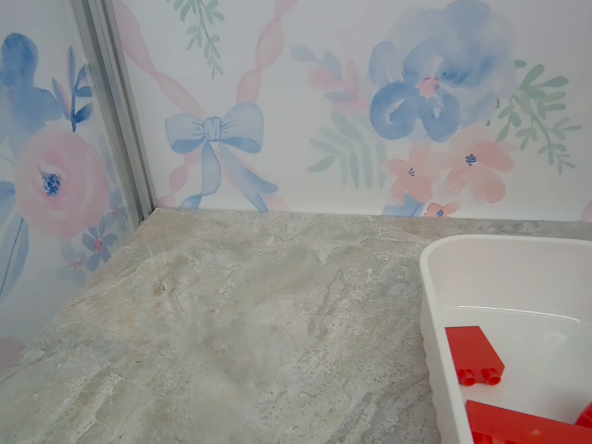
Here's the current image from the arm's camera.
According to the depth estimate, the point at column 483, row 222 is 18 inches from the camera.
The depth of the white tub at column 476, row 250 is 12 inches.
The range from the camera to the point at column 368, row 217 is 19 inches.
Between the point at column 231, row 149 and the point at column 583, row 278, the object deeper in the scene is the point at column 231, row 149.
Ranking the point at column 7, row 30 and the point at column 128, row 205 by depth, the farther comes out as the point at column 128, row 205.
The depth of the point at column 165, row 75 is 19 inches.
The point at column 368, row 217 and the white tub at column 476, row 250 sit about 7 inches from each other.
